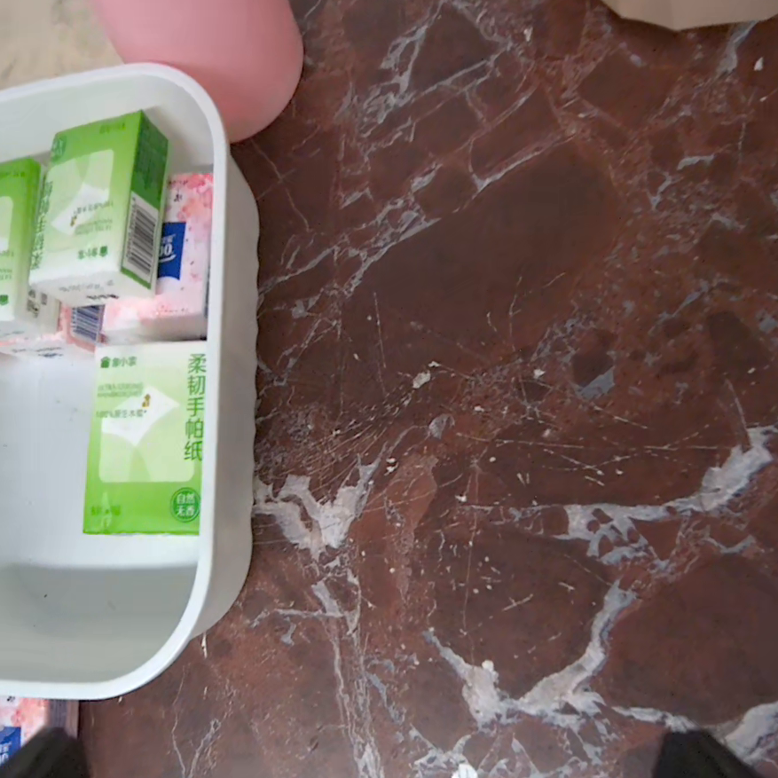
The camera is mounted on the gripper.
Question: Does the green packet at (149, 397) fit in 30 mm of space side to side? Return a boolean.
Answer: False

